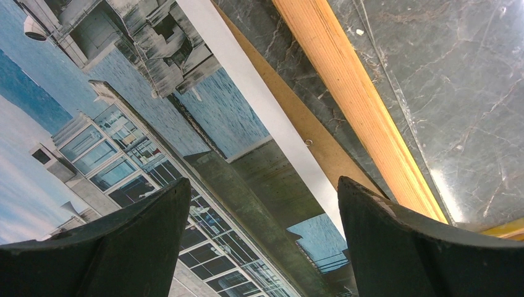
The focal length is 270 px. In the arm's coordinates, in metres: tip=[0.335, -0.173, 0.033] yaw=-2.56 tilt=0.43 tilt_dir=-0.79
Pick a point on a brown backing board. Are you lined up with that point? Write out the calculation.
Brown backing board: pixel (315, 151)
Going straight down, the gripper lands at: (265, 166)
Gap right in the picture ~ 0.030 m
Gap up in the picture ~ 0.010 m
Picture right, in the arm's axes = (cos(yaw), sin(yaw)) = (cos(-2.56), sin(-2.56)) = (-0.836, -0.549)
Picture up, in the arm's axes = (-sin(yaw), cos(yaw)) = (0.549, -0.836)
Move = gap right * picture right + gap up * picture up = 0.030 * (-0.836, -0.549) + 0.010 * (0.549, -0.836) = (-0.020, -0.025) m
Goal = tip + move = (0.335, -0.173) + (-0.020, -0.025) = (0.315, -0.198) m
Distance to move = sqrt((-0.020)**2 + (-0.025)**2) = 0.032 m
Lined up (within 0.02 m)? 0.032 >= 0.02, so no
